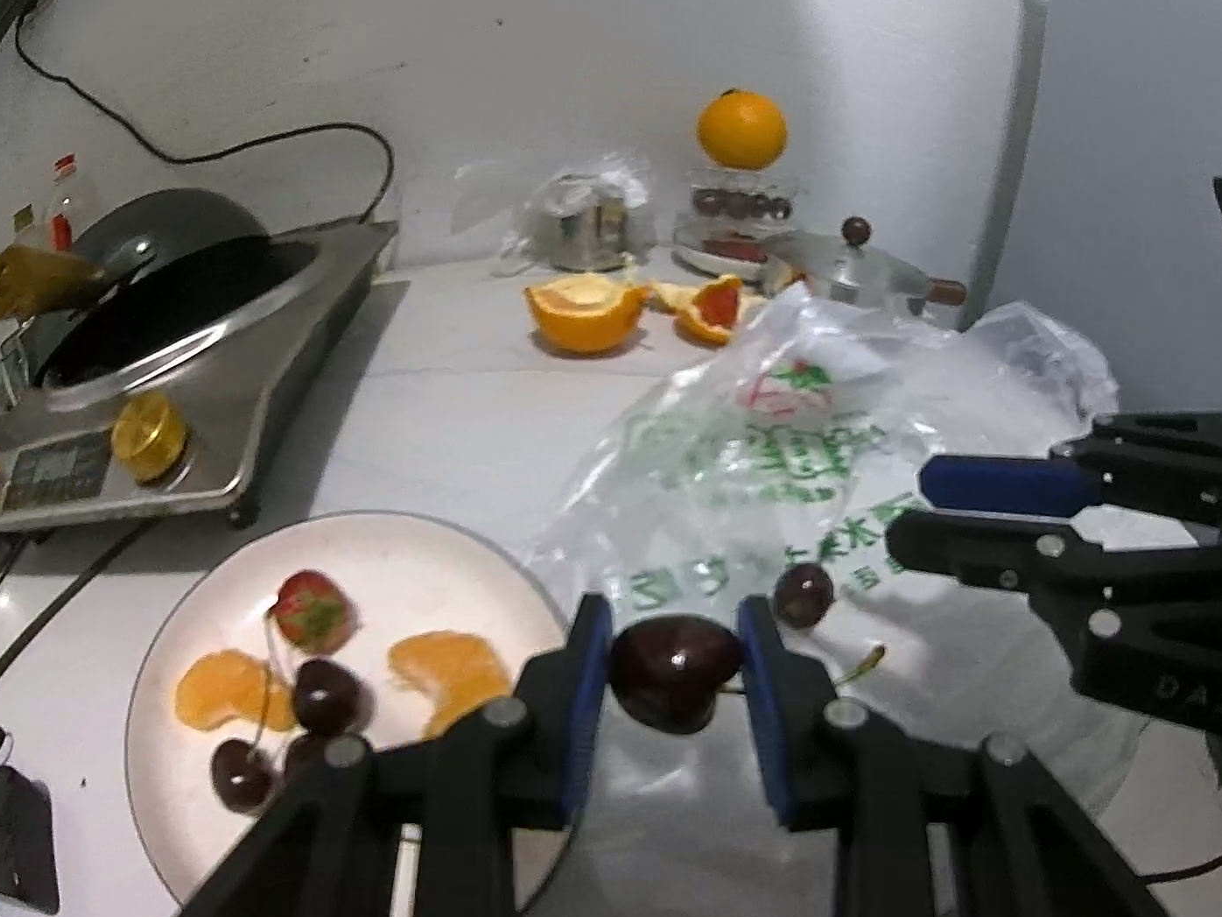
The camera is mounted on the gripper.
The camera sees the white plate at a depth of 8 inches.
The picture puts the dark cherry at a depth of 4 inches.
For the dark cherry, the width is 1 inch.
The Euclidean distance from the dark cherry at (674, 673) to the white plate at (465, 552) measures 5 inches.
